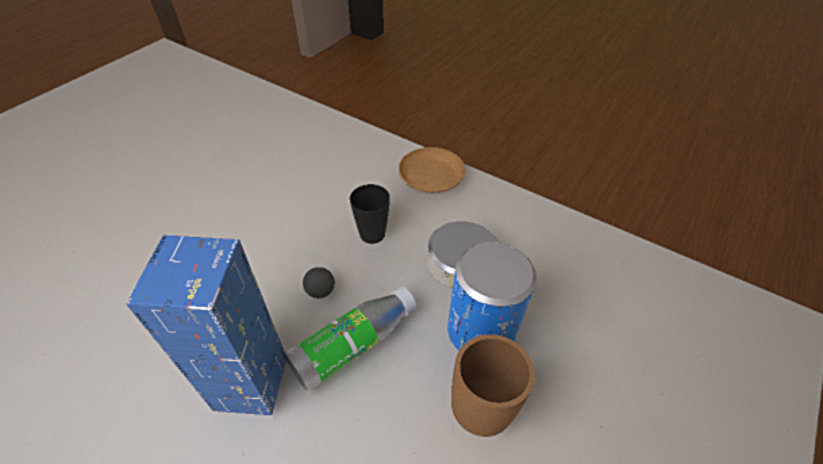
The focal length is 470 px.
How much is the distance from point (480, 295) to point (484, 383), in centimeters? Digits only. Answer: 11
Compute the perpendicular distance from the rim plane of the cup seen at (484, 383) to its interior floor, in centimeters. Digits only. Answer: 7
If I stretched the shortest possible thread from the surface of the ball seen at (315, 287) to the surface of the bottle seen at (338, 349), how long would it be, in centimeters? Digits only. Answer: 4
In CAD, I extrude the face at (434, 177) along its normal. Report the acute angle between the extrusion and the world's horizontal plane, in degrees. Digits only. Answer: 90
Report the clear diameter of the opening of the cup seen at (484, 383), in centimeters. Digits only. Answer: 6
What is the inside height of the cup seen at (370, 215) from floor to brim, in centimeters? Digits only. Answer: 6
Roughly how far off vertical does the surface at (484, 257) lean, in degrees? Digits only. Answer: 90
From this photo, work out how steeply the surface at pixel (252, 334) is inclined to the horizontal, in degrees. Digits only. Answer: 90
